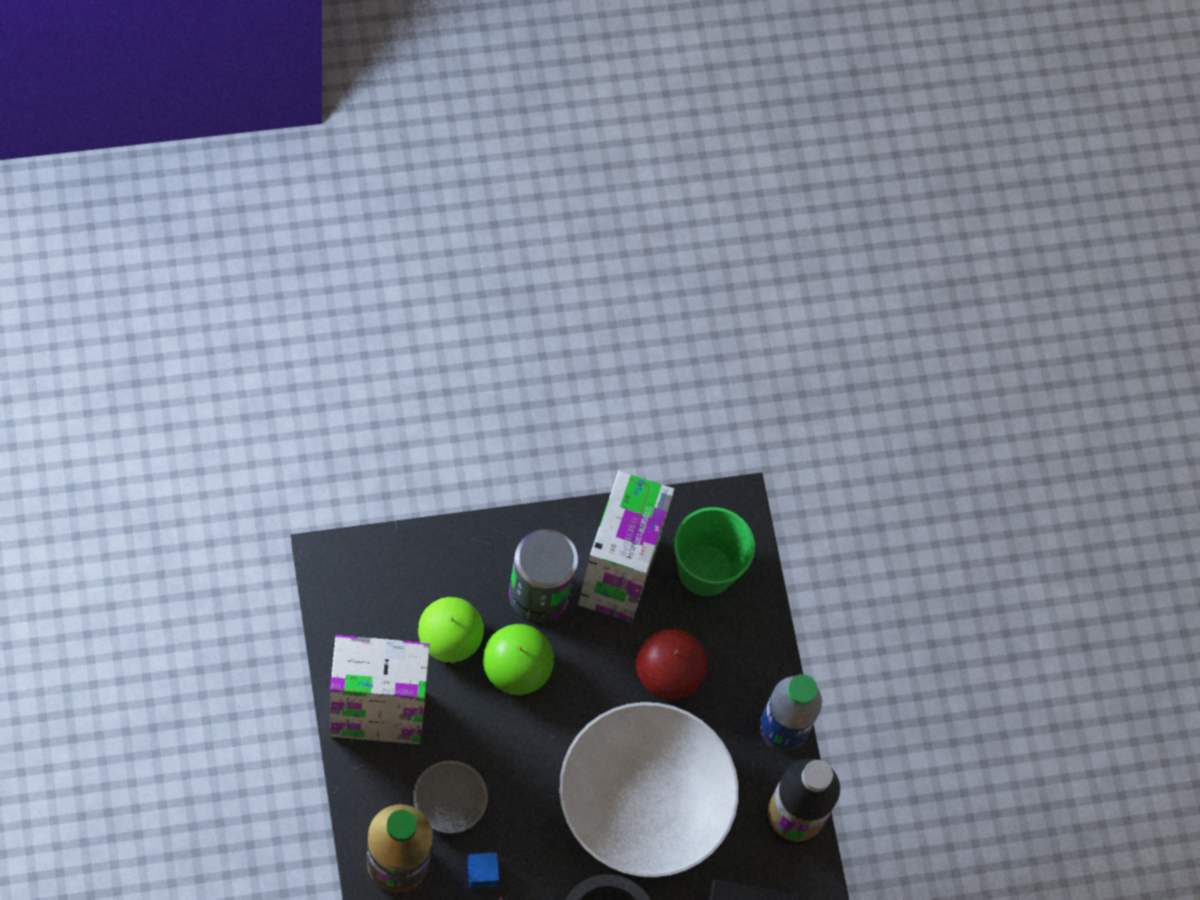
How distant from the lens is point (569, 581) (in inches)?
127.01

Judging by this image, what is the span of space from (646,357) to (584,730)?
3.591 feet

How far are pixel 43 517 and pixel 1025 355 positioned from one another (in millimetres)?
1370

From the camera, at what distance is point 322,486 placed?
4123 mm

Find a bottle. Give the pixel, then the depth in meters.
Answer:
[790,713], 3.188 meters

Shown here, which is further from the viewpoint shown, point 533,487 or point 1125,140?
point 1125,140

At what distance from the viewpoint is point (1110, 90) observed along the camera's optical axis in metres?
4.453

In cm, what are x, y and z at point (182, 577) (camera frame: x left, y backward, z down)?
(55.3, -405.9, 16.9)

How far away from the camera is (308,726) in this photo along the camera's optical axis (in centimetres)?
399.8

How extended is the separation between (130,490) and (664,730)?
1.112 meters

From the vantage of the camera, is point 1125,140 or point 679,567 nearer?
point 679,567

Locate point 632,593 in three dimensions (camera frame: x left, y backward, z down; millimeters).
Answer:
(-34, -3247, 152)

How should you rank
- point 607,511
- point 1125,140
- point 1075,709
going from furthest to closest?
point 1125,140 > point 1075,709 > point 607,511

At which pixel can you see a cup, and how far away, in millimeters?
[712,550], 3365 millimeters

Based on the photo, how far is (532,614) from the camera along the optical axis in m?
3.294

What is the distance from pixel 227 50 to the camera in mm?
4080

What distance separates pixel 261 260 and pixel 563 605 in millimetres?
1121

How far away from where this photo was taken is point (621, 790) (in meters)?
3.255

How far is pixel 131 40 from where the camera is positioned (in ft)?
13.164
